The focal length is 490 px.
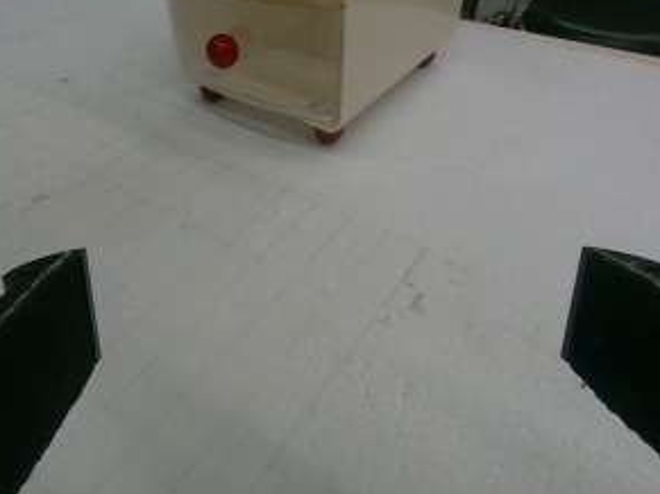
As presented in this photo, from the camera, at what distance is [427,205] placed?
251 mm

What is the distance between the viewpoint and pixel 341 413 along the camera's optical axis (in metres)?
0.167

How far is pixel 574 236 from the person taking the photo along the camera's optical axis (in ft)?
0.781

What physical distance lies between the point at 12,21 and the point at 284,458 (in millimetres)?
487

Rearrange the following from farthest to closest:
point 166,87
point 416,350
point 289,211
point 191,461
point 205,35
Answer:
point 166,87 → point 205,35 → point 289,211 → point 416,350 → point 191,461

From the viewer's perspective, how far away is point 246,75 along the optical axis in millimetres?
271

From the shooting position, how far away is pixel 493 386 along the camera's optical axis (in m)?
0.179

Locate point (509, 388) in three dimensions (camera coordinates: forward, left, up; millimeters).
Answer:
(179, -62, -49)

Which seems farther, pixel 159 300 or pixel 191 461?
pixel 159 300

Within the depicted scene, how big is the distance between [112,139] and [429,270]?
0.664 ft

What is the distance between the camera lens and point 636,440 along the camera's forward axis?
0.549 feet

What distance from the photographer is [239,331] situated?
0.190 m

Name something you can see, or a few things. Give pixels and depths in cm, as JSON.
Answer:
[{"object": "red knob", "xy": [223, 50], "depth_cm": 24.8}]

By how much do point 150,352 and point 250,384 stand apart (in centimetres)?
4.1

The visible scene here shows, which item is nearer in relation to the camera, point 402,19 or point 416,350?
point 416,350

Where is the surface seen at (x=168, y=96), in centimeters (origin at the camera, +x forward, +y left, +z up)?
(32.8, 11.1, 10.4)

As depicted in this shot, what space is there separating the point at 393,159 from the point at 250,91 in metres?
0.089

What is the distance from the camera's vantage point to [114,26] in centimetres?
42.2
